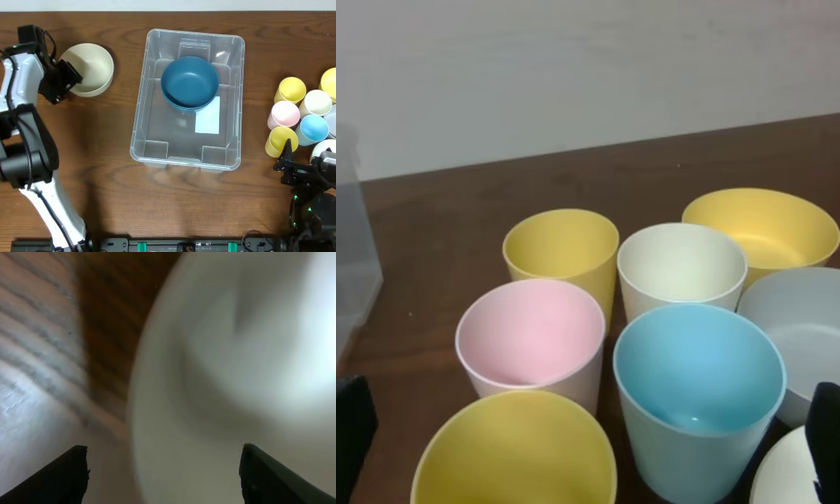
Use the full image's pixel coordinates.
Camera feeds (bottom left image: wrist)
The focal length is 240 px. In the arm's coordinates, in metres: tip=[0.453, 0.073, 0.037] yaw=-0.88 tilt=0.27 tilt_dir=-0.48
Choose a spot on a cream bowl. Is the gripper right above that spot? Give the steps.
Cream bowl: pixel (267, 366)
Where the gripper would land: (138, 407)
Gap right in the image: about 0.072 m
Gap up in the image: about 0.023 m
Image right, in the arm's axes = (cos(yaw), sin(yaw)) = (cos(-0.88), sin(-0.88)) = (0.637, -0.771)
Image up, in the arm's axes = (-sin(yaw), cos(yaw)) = (0.771, 0.637)
Move = gap right * image right + gap up * image up = 0.072 * (0.637, -0.771) + 0.023 * (0.771, 0.637) = (0.064, -0.041) m
Goal = tip + move = (0.453, 0.073) + (0.064, -0.041) = (0.517, 0.032) m
Length of the move = sqrt(0.064^2 + (-0.041)^2) = 0.076 m
Lined up (within 0.02 m)? 0.076 >= 0.02, so no
